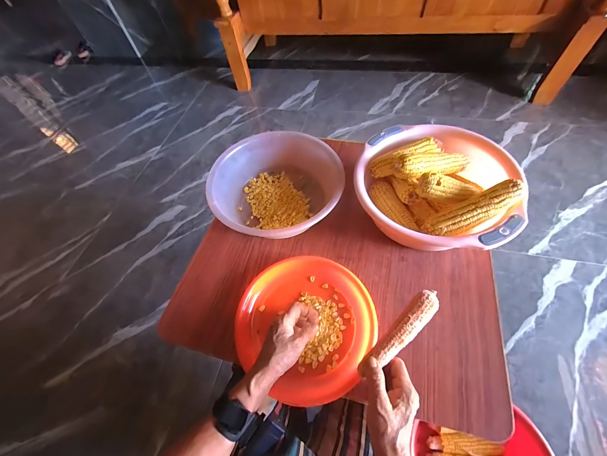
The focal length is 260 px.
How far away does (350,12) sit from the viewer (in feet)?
4.29

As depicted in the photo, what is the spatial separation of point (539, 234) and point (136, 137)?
189.4cm

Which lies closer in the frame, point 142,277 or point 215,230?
point 215,230

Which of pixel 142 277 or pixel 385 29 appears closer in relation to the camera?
pixel 142 277

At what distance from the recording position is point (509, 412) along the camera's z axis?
1.200 ft

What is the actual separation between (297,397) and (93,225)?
1.13 metres

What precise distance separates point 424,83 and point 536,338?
1424mm

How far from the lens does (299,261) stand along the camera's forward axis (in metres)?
0.51

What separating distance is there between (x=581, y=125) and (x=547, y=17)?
20.89 inches

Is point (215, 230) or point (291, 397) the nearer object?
point (291, 397)

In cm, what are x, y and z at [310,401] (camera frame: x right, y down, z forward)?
(1.1, 26.3, 39.1)

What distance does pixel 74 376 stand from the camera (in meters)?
0.82

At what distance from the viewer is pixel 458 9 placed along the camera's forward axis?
121.7 cm

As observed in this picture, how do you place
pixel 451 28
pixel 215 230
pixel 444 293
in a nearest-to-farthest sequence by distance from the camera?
pixel 444 293, pixel 215 230, pixel 451 28

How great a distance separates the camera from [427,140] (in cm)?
53.5

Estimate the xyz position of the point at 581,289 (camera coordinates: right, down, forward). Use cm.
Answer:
(98.1, 21.8, 90.8)

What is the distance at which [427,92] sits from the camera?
1527 mm

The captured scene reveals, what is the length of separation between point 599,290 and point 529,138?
2.538ft

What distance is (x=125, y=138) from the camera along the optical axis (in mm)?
1302

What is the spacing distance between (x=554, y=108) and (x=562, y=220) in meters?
0.70

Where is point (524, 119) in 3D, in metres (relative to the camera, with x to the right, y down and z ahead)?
(1.164, -0.572, 1.356)

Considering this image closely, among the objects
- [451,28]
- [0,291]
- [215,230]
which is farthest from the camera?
[451,28]

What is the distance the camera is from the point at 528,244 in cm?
102.8
